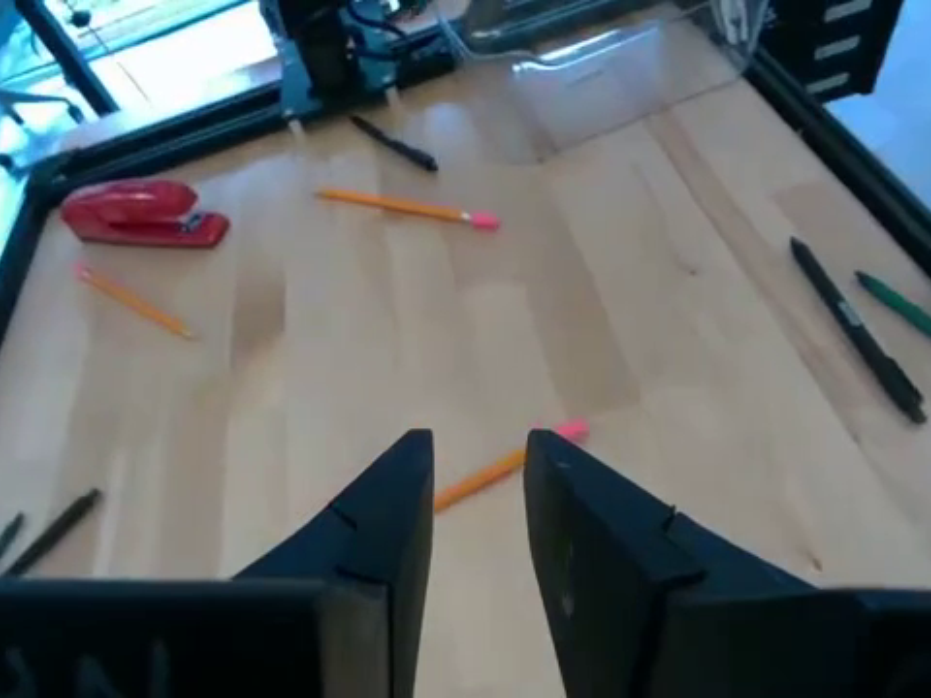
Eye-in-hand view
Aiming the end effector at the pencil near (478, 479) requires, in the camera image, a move down.
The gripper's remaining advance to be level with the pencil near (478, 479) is 236 mm.
